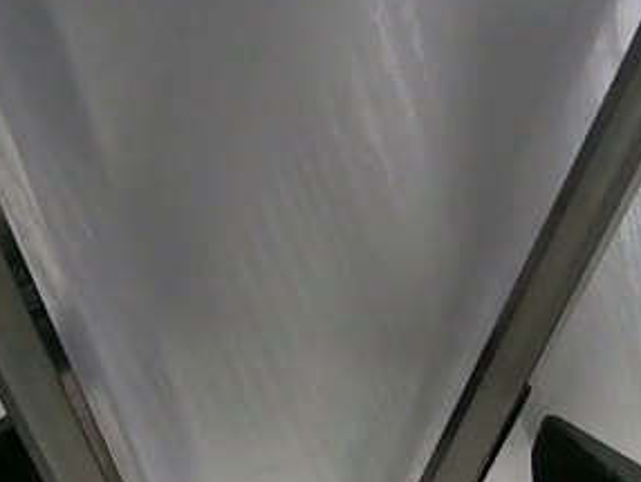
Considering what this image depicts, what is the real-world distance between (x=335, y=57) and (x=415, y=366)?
0.053m

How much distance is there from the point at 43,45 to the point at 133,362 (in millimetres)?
54

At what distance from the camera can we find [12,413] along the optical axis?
0.460 feet

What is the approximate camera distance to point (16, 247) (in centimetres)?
14.0

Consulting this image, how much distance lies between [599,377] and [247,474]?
64 millimetres

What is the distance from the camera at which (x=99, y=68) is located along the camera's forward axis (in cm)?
12.8

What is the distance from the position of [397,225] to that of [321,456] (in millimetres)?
47

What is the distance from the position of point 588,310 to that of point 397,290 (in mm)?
31

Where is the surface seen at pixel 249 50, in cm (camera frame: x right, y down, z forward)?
(-1.0, -2.6, 12.6)

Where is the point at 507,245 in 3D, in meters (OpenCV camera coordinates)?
(0.029, 0.001, 0.137)

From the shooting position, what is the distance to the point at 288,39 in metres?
0.125

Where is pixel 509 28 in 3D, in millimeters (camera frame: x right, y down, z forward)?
(26, -29, 123)

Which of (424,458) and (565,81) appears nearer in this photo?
(565,81)

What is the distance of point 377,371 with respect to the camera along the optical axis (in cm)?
14.7

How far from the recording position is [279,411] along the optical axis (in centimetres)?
15.2

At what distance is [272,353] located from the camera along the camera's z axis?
14.7 cm

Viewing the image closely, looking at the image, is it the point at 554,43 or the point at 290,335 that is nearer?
the point at 554,43

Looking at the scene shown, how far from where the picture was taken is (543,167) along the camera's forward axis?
0.430ft

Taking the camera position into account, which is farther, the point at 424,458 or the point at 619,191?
the point at 424,458

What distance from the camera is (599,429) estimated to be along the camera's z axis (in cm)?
15.0
